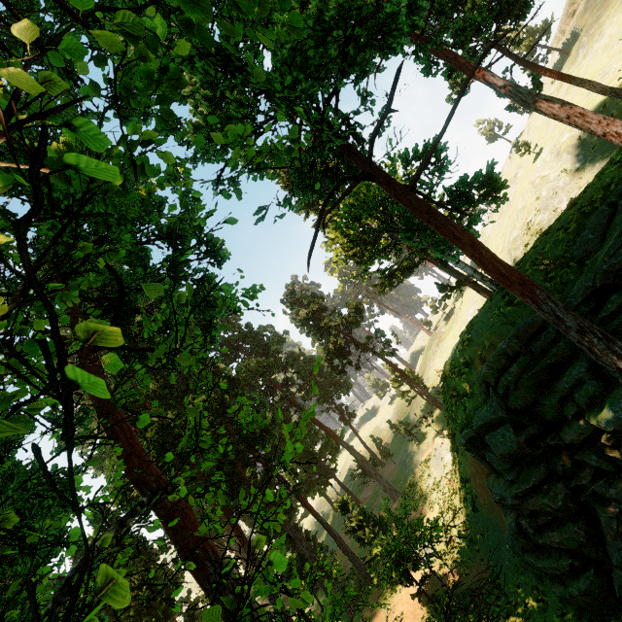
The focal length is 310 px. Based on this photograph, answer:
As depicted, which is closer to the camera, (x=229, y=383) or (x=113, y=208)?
(x=113, y=208)

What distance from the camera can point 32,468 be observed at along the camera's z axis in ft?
52.1

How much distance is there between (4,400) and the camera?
2.01m

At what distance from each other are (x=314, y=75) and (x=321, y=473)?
5195 centimetres

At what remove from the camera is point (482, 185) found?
11.5 m

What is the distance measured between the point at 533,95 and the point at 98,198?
820 inches

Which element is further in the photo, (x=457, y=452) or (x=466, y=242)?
(x=457, y=452)

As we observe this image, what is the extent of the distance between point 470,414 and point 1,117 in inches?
702

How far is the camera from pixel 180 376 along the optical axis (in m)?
31.3

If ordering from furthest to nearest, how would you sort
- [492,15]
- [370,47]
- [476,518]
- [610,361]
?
1. [492,15]
2. [476,518]
3. [370,47]
4. [610,361]

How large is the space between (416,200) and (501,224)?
4617 centimetres

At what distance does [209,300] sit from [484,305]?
13.7 m

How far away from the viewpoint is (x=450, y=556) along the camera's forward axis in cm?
1866

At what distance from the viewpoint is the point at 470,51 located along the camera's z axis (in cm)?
2595

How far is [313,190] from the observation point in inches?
567

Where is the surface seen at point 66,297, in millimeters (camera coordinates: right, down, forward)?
(-3521, -189, 4480)

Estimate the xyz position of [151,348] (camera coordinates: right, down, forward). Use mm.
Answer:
(-6763, 1583, 13156)

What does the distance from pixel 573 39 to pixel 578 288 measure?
6463cm

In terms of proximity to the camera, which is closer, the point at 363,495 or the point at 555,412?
the point at 555,412

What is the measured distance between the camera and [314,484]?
143ft

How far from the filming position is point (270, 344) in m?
45.8

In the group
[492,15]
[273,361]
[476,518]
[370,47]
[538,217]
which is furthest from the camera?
[273,361]

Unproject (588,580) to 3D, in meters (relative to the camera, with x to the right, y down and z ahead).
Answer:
(8.02, 7.79, 8.98)
